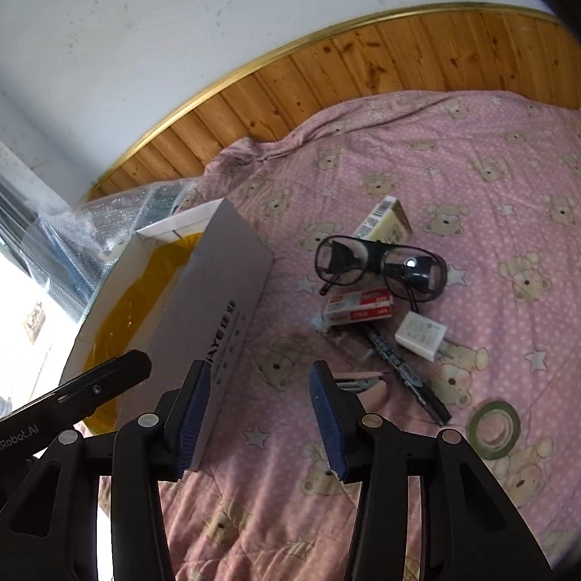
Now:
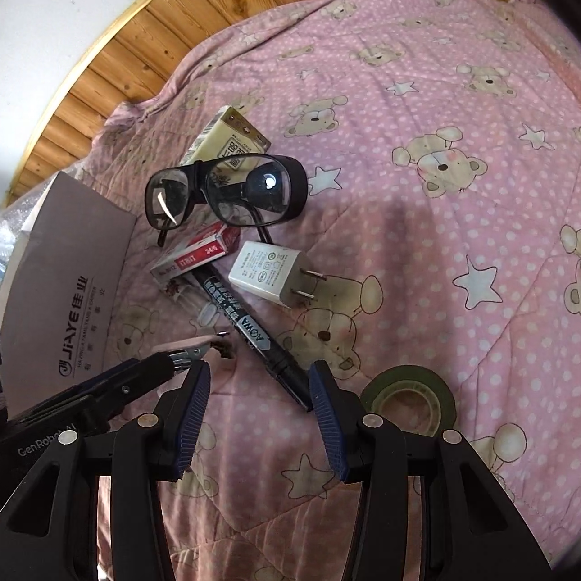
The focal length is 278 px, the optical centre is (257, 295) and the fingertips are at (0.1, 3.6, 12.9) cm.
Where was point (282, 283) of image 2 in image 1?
[436, 345]
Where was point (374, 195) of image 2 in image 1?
[486, 295]
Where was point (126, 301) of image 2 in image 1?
[272, 331]
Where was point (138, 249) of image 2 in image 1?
[284, 289]
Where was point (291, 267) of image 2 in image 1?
[442, 335]
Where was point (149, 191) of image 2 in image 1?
[319, 247]
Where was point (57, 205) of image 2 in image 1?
[221, 229]
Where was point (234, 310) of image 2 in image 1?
[396, 357]
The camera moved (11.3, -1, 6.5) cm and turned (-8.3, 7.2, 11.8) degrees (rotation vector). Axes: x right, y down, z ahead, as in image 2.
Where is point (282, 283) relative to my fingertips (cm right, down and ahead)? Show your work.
In image 1: (436, 345)
Lens distortion: too large to triangulate
Depth by eye ≈ 14.8 cm
Right of the camera = (x − centre x) × depth / focal length = (282 − 257) × 14.8 / 278 = 1.3 cm
Down from the camera = (y − centre y) × depth / focal length = (283 − 295) × 14.8 / 278 = -0.6 cm
Offset = (right, down, depth) − fingertips = (1.3, -0.6, 14.8) − (0.1, 3.6, 12.9) = (1.2, -4.2, 1.9) cm
Is that point where the fingertips would close? no
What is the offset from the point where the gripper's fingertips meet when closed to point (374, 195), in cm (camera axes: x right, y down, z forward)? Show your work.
In image 1: (486, 295)
Lens distortion: too large to triangulate
Depth by eye ≈ 15.4 cm
Right of the camera ≈ 7.3 cm
Down from the camera ≈ -6.2 cm
Offset = (right, down, depth) − fingertips = (7.3, -6.2, 15.4) − (0.1, 3.6, 12.9) = (7.2, -9.8, 2.5) cm
Is that point where the fingertips would close? no
